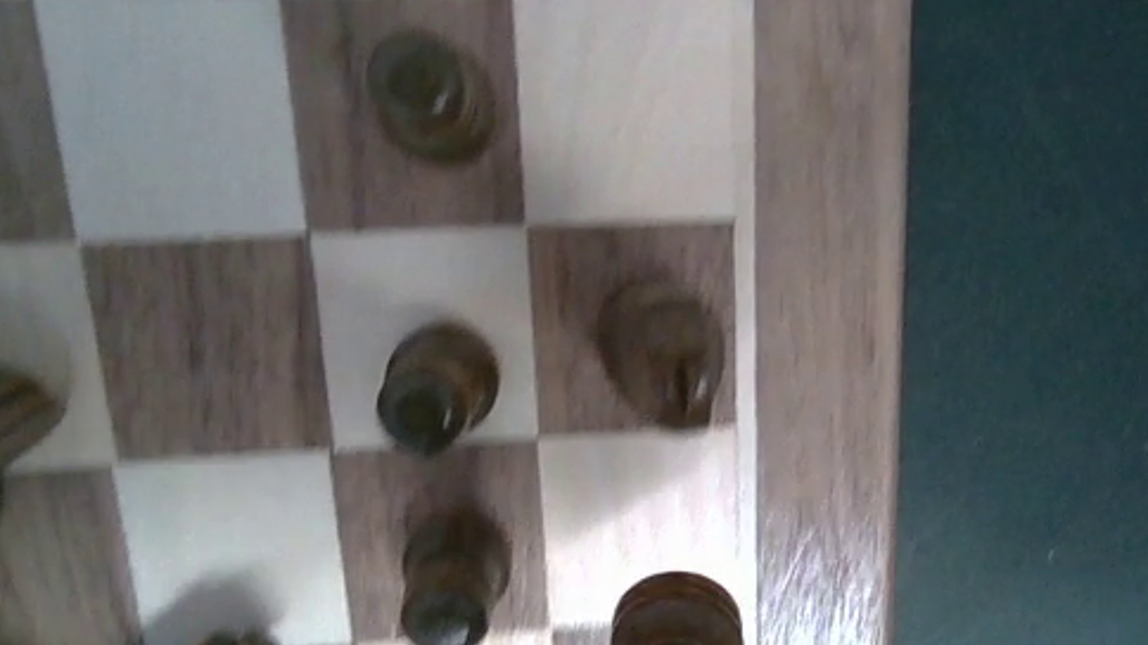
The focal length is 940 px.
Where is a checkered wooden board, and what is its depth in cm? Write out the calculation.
Pixel: (171, 219)
Edges: (8, 494), (750, 494)
Size in pixels = 750 - 8 = 742 px
Real size ≈ 10.6 cm
Distance = focal length · real size / size in pixels = 940 · 10.6 / 742 = 13.4 cm
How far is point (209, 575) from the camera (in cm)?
13.6
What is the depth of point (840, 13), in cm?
12.9
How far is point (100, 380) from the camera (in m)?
0.128
